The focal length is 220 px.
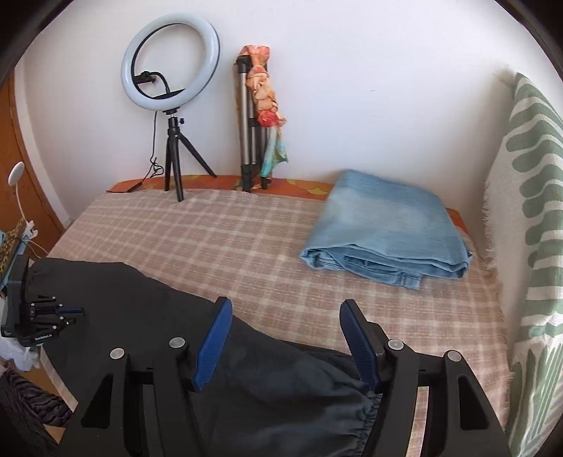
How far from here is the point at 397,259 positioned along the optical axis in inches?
10.66

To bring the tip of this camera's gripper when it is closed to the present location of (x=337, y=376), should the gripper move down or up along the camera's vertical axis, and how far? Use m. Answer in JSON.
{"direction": "down", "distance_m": 0.099}

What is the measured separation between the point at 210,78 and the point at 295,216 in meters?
0.35

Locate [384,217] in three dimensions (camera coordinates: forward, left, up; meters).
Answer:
(0.337, -0.170, 0.044)

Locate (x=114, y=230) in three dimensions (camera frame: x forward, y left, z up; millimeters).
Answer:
(421, 429, 33)

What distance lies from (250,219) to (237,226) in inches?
1.16

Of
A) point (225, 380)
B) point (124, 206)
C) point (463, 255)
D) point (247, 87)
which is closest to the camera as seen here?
point (225, 380)

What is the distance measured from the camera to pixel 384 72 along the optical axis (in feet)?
0.92

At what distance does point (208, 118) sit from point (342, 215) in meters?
0.40

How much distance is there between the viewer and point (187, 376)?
5.8 centimetres

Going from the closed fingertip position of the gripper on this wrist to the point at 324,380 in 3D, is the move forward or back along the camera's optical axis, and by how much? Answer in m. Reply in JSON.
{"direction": "forward", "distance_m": 0.054}

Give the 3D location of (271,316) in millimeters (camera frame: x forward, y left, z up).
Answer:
(270, 17, -94)

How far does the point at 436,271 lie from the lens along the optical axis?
0.26m

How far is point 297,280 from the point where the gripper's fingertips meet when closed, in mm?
180

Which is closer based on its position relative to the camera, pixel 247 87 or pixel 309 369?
pixel 309 369

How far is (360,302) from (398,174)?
0.32 m

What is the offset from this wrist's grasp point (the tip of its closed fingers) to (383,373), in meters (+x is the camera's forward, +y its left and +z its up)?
(-0.068, -0.034, -0.010)

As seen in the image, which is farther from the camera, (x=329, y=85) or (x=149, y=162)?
(x=149, y=162)

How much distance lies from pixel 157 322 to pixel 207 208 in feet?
0.88

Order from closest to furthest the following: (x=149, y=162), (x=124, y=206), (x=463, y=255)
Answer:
(x=463, y=255)
(x=124, y=206)
(x=149, y=162)

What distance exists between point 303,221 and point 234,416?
32.7 centimetres

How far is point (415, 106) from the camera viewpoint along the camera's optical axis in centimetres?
30.7

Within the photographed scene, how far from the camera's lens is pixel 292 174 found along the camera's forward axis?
0.51 meters

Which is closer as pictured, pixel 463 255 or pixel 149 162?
pixel 463 255

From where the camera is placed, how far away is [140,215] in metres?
0.45

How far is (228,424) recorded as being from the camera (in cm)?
15.3

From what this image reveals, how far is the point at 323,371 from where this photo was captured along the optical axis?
19.0 centimetres
